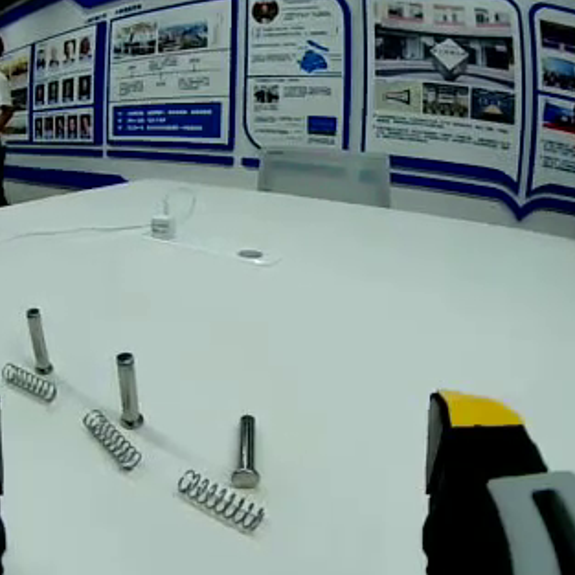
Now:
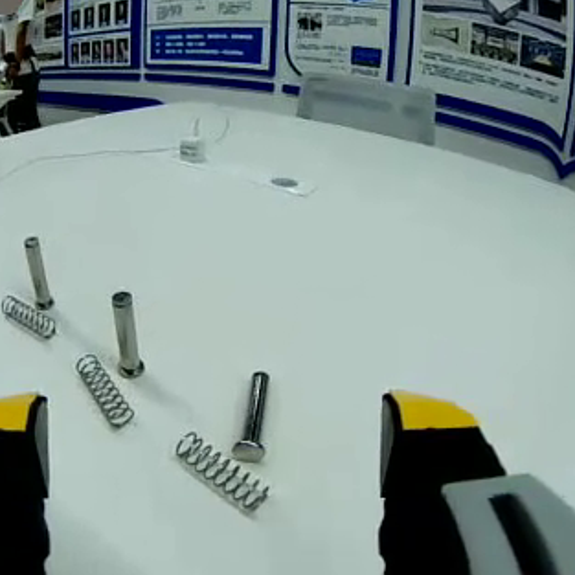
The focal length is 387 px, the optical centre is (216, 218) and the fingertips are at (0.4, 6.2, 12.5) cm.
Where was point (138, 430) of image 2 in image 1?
[145, 471]
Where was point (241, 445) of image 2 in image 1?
[237, 473]
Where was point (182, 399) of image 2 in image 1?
[180, 444]
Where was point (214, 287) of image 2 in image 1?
[197, 350]
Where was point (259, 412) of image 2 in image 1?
[250, 445]
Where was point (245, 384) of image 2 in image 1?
[234, 427]
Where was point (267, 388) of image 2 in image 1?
[254, 428]
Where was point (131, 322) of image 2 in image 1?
[132, 379]
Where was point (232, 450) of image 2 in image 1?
[229, 480]
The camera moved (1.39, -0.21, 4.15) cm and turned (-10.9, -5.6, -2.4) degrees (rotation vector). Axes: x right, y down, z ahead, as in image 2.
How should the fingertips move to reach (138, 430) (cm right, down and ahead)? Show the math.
Match in image 1: (145, 471)
Lens distortion: too large to triangulate
Estimated depth ≈ 18.5 cm
Right of the camera ≈ -4.2 cm
Down from the camera ≈ 11.6 cm
From the fingertips = (right, down, depth) − fingertips = (-4.2, 11.6, 18.5) − (0.4, 6.2, 12.5) = (-4.6, 5.4, 6.0) cm
Between the fingers? no
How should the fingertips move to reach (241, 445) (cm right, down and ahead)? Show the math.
Match in image 1: (237, 473)
Lens distortion: too large to triangulate
Estimated depth ≈ 16.9 cm
Right of the camera ≈ 1.3 cm
Down from the camera ≈ 11.3 cm
From the fingertips = (right, down, depth) − fingertips = (1.3, 11.3, 16.9) − (0.4, 6.2, 12.5) = (0.9, 5.1, 4.4) cm
Between the fingers? no
